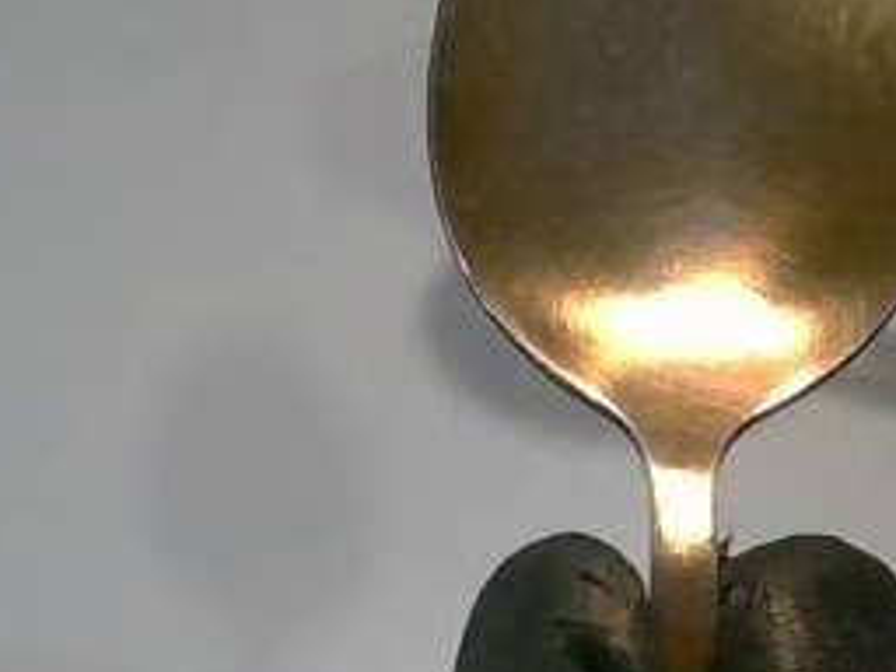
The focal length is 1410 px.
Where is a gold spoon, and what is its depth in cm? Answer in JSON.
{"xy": [694, 47], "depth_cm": 11.9}
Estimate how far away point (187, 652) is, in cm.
23.4
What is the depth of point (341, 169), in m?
0.343
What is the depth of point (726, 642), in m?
0.091
